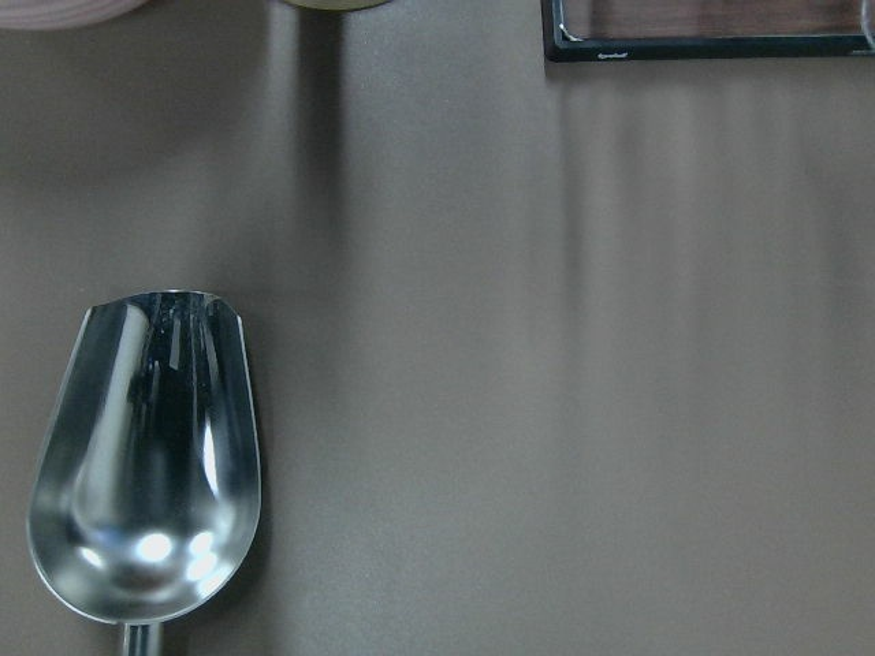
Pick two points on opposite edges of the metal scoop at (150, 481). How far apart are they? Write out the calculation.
True span ≈ 14.7 cm
Endpoints: (116, 623), (196, 293)
Apparent span = √((196 − 116)² + (623 − 293)²) = 340 px
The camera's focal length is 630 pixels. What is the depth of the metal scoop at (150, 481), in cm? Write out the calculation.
Distance = focal length × true span ÷ apparent span = 630 × 14.7 ÷ 340 = 27.2 cm
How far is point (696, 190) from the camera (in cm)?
34.2
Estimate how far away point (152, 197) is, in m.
0.314
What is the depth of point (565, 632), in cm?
33.0
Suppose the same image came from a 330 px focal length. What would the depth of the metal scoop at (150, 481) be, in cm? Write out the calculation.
Distance = focal length × true span ÷ apparent span = 330 × 14.7 ÷ 340 = 14.3 cm
